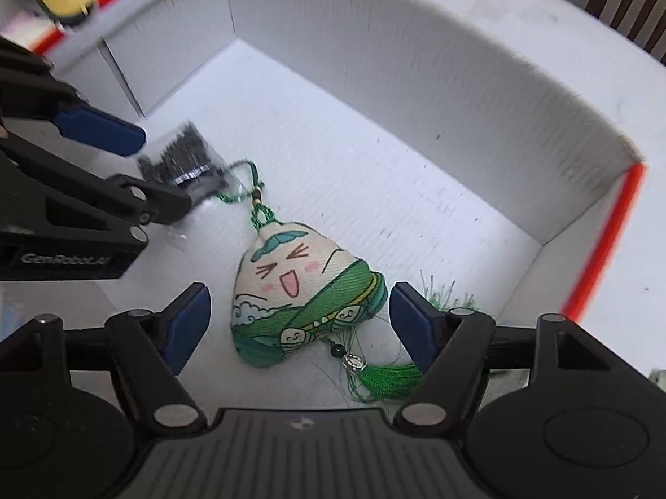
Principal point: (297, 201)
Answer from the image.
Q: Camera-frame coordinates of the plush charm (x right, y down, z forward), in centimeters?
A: (0.0, 4.9, 17.9)
